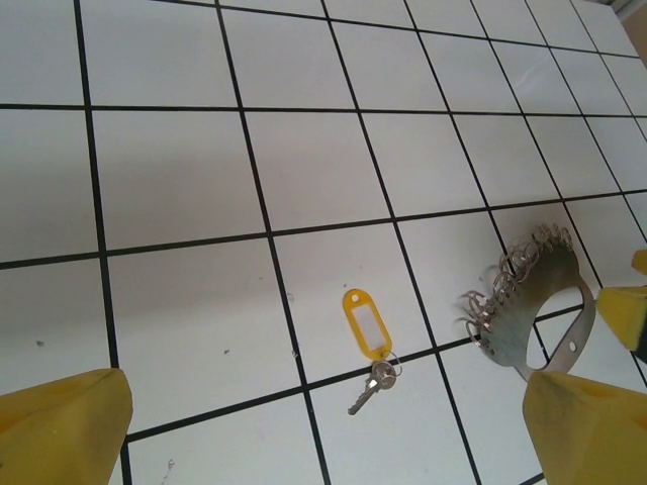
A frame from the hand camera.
Tell me by how much the spot at (590, 265) is farther from the camera than the spot at (386, 404). Reply in plain English.
In this image, the spot at (590, 265) is behind the spot at (386, 404) by roughly 116 millimeters.
Tell me by how much the spot at (643, 382) is farther from the camera than the small silver key seen at (373, 384). Reply in plain English.
In this image, the spot at (643, 382) is behind the small silver key seen at (373, 384) by roughly 86 millimeters.
Tell me by how much the spot at (635, 211) is farther from the camera than the spot at (424, 376). Reply in plain English.
In this image, the spot at (635, 211) is behind the spot at (424, 376) by roughly 156 millimeters.
So how far away from us is the yellow tag seen at (365, 325) in this picture? Reply in plain English.
Looking through the camera, the yellow tag seen at (365, 325) is about 267 millimeters away.
please estimate depth for the spot at (284, 446)
Reply in plain English.
The distance between the lens and the spot at (284, 446) is 225 millimeters.
Compute the norm of the vector from the yellow tag seen at (365, 325) to the small silver key seen at (373, 384). Reply in plain English.
A straight line from the yellow tag seen at (365, 325) to the small silver key seen at (373, 384) would be 37 millimeters long.
